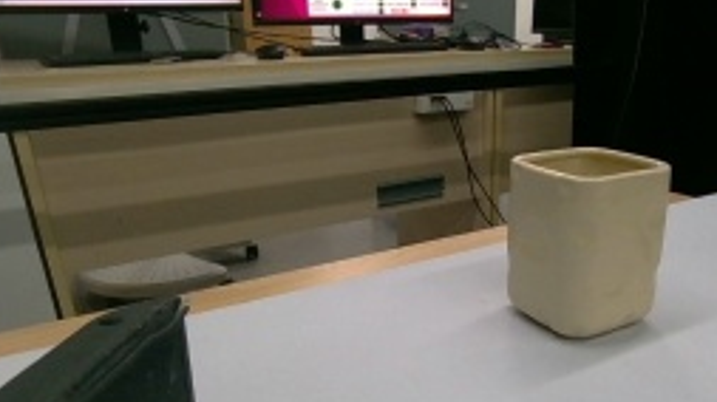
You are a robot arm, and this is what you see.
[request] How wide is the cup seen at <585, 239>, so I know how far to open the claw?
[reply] 9.6 cm.
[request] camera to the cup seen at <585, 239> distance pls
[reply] 36.5 cm.
